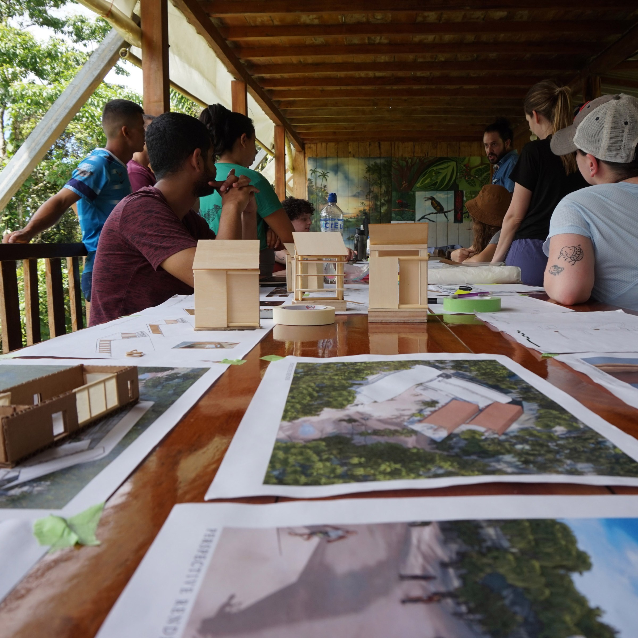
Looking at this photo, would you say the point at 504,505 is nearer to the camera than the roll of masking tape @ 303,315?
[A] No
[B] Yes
B
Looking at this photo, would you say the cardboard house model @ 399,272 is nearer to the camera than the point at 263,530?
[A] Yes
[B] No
B
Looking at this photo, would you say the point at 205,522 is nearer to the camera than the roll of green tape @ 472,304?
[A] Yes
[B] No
A
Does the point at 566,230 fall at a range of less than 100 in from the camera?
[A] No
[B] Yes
B
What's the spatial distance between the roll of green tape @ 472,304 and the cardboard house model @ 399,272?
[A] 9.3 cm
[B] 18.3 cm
B
